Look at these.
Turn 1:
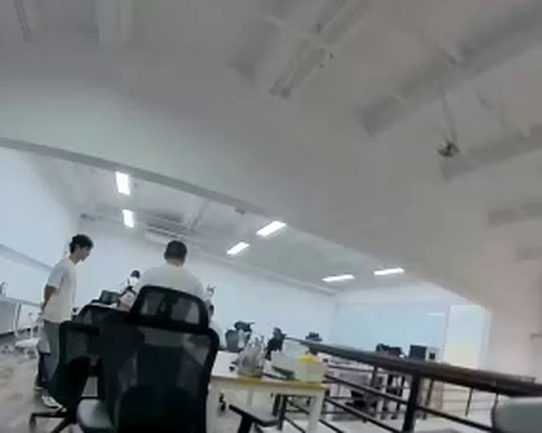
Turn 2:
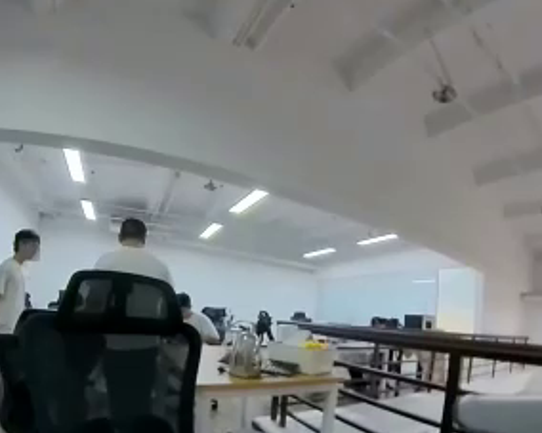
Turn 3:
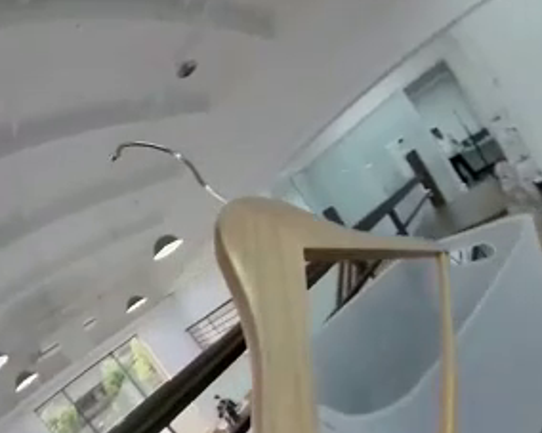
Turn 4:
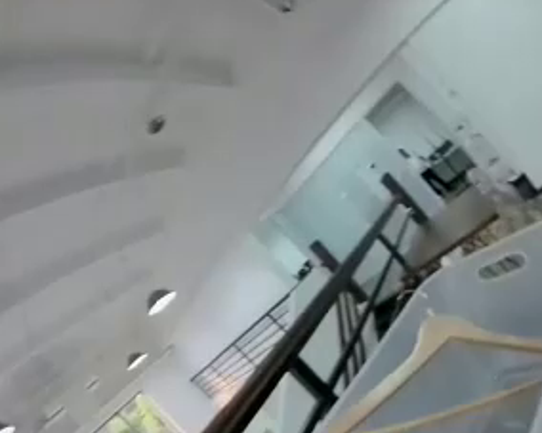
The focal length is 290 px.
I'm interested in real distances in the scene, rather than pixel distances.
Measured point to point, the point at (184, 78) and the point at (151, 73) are 0.4 m apart.
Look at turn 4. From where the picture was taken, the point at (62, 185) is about 3.0 m away.
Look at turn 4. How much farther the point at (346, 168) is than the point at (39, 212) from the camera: 2.5 m.
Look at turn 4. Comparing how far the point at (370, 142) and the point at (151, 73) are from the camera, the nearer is the point at (151, 73).
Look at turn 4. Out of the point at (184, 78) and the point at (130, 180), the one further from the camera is the point at (130, 180).
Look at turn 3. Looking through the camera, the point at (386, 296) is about 0.5 m away.
